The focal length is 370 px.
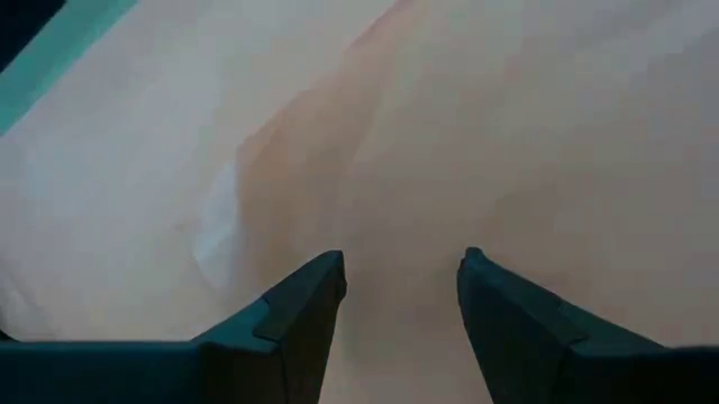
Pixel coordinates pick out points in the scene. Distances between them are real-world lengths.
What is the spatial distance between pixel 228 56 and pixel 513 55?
0.095 meters

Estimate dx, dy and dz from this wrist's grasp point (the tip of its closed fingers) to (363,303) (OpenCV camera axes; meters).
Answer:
(-0.010, 0.012, 0.007)

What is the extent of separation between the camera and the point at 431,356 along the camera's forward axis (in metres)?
0.114

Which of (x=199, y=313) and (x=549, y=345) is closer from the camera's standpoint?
(x=549, y=345)

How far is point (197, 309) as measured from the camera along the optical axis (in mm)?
130

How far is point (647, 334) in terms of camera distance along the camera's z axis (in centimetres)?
10.3

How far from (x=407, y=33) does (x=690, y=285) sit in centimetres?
11.0

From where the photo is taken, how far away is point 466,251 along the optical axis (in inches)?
4.15

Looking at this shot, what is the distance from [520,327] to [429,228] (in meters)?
0.048

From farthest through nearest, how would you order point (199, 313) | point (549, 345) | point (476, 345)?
point (199, 313) → point (476, 345) → point (549, 345)

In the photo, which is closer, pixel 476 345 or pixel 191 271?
pixel 476 345

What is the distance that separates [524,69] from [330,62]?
2.38 inches

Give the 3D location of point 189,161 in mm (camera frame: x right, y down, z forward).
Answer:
(-63, -16, 133)

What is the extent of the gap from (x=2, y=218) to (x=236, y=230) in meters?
0.109

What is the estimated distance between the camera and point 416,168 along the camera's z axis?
116mm

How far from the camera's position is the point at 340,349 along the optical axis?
0.117 m

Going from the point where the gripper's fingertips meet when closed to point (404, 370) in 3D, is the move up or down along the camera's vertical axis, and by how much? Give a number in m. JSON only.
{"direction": "down", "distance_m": 0.033}

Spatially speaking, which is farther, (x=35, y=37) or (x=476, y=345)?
(x=35, y=37)

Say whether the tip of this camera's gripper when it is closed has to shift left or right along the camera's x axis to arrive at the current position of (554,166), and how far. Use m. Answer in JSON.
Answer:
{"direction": "right", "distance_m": 0.047}

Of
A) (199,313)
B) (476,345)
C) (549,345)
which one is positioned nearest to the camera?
(549,345)

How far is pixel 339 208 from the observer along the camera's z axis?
0.118 metres

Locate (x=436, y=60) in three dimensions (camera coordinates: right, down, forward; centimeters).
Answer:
(2.3, -4.6, 11.3)

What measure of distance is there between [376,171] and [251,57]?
6.0cm

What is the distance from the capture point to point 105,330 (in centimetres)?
14.1

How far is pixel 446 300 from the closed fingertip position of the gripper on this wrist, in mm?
19

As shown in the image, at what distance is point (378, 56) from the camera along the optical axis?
0.117m

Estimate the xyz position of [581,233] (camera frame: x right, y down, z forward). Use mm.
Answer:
(64, 8, 106)
